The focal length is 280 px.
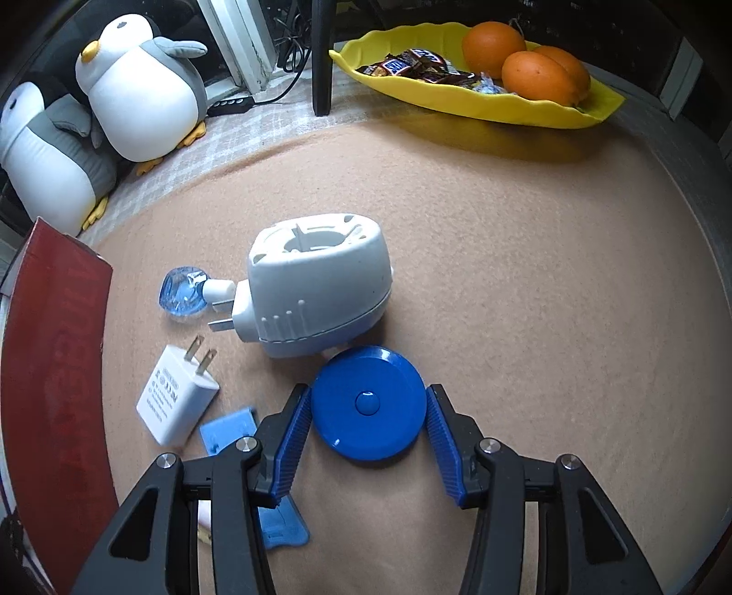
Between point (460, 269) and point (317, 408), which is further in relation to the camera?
point (460, 269)

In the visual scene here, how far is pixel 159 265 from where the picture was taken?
173mm

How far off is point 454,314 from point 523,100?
0.15 meters

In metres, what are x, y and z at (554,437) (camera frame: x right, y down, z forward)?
(0.097, 0.062, 0.114)

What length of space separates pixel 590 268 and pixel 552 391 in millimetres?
85

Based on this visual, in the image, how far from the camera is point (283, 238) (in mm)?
104

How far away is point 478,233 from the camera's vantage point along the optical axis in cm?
15.1

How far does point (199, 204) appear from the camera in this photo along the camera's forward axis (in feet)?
0.61

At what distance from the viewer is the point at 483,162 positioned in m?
0.17

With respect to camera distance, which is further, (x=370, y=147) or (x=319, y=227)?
(x=370, y=147)

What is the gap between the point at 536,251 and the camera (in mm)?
144

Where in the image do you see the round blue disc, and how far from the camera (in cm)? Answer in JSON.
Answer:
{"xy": [368, 402], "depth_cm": 11.2}

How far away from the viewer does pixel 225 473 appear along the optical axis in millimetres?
62

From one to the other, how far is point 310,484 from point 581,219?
9.31 inches

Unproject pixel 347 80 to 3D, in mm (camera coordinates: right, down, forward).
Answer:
(-22, -257, 224)

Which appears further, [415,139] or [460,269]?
[415,139]

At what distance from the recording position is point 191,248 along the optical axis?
172mm

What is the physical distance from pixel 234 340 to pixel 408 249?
0.11m
